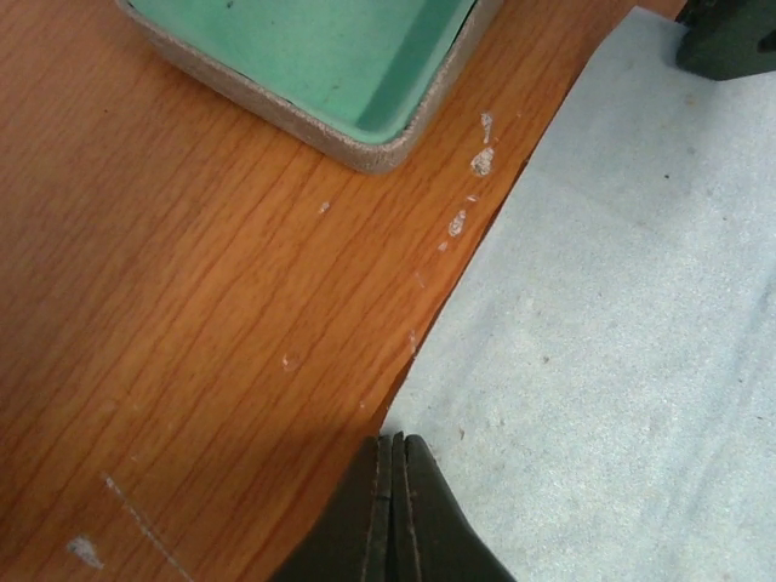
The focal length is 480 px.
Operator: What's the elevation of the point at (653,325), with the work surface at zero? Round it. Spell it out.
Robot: Zero centimetres.
